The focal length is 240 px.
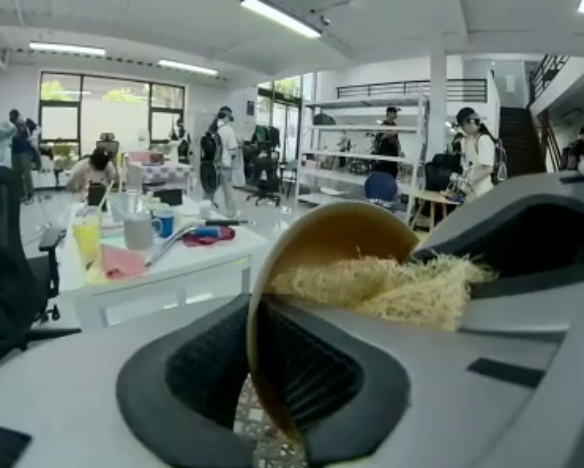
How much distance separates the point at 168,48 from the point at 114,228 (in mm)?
3746

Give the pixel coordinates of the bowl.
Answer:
(335,234)

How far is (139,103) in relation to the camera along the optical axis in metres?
3.69

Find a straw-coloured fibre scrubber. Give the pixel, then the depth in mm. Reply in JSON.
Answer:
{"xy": [381, 286], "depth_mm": 93}

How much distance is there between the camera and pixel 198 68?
11.305 ft

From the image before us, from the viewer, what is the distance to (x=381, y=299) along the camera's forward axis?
0.287ft

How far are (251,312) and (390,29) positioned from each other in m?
3.95

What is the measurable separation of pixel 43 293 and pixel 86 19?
3667 millimetres

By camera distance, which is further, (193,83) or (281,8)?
(193,83)

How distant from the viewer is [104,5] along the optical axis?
1.47 m

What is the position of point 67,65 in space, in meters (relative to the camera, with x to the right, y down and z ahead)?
(-4.152, -2.933, 2.479)

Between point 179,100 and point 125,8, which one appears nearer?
point 125,8

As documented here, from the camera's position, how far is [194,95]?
4175 millimetres

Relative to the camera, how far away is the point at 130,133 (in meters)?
3.82

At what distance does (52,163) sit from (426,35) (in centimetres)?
688.7

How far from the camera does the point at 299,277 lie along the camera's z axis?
10.9 cm

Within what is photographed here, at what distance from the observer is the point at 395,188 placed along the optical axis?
2913 millimetres

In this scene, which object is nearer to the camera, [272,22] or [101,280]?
[101,280]

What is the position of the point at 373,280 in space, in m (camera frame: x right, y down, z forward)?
(0.032, 0.019, 0.095)
